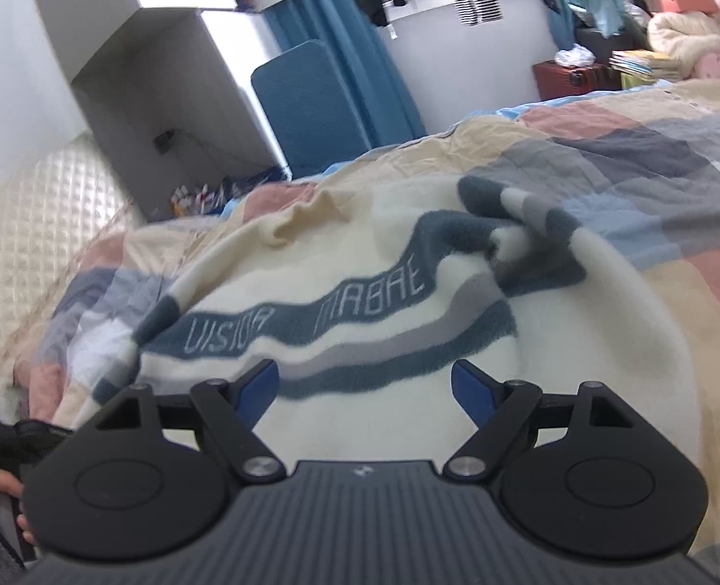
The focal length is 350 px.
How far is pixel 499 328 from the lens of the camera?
21.7cm

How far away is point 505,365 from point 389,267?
193mm

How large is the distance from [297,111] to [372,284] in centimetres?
118.5

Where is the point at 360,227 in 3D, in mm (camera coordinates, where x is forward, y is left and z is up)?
(480, -1, 90)

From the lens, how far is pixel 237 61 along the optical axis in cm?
121.4

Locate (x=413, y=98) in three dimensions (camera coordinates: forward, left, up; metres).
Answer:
(1.925, -0.328, 1.192)

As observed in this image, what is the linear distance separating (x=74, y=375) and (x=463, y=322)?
0.667m

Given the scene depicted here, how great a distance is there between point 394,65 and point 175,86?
48.63 inches

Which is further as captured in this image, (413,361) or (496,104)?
(496,104)

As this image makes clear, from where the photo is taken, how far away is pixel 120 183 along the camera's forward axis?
1.056m

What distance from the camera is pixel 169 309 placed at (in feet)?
1.453

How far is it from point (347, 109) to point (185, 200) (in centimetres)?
77.3

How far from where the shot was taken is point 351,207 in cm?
50.1

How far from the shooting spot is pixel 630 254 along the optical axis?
24.5 cm

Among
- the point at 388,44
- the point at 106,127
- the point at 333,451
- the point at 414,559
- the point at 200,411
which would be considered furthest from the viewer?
the point at 388,44

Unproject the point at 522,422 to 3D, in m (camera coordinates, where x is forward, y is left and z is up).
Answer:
(0.070, -0.036, -0.030)

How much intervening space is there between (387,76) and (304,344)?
195.9 cm

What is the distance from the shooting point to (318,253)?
19.02 inches

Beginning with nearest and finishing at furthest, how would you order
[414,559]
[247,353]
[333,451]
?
1. [414,559]
2. [333,451]
3. [247,353]

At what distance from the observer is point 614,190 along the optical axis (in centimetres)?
31.3

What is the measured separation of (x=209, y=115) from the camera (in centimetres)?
127.0

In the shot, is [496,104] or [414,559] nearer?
[414,559]

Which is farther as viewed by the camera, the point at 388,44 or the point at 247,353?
the point at 388,44
